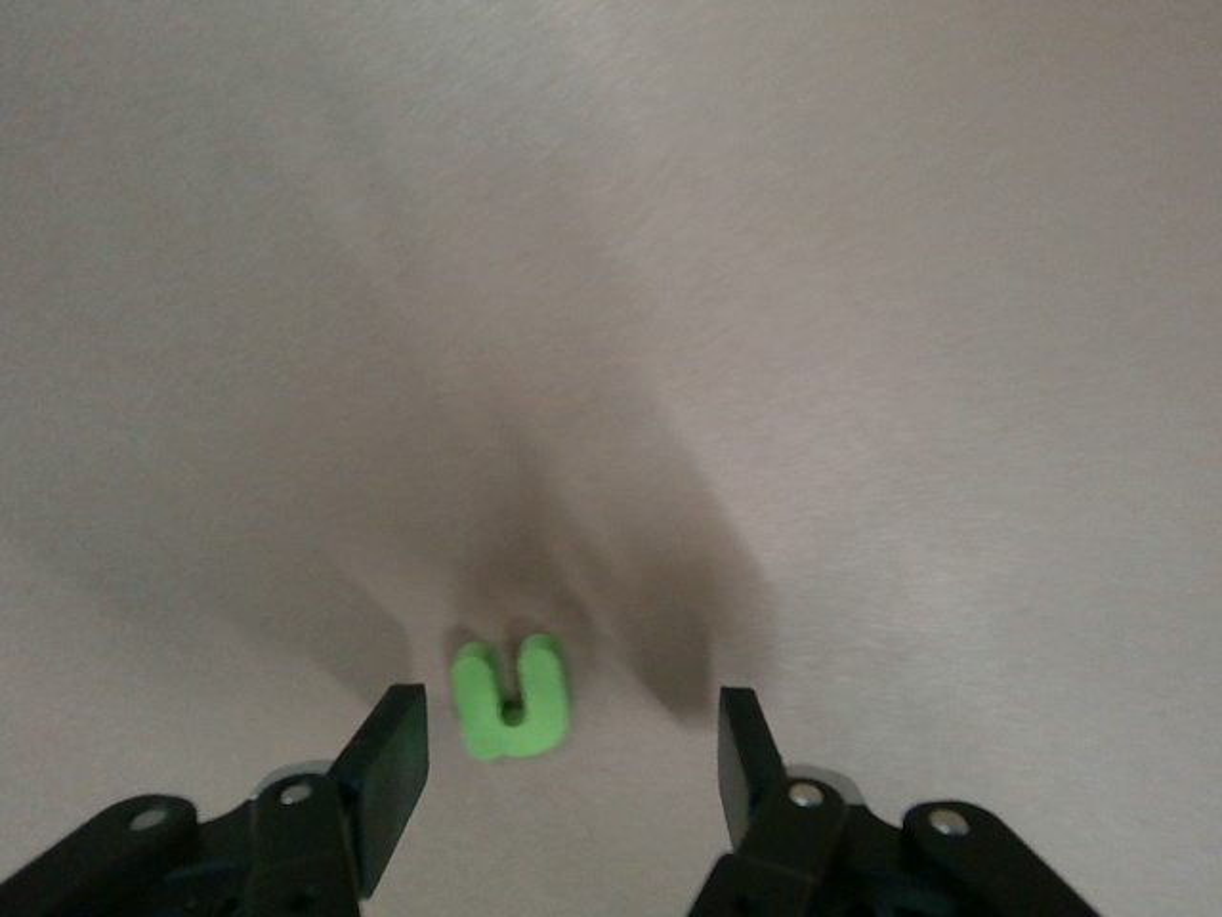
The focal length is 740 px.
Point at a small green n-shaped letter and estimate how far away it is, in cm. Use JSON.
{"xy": [527, 726], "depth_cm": 15.2}
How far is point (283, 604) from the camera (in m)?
0.157
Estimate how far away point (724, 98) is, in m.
0.141
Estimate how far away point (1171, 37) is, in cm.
14.0
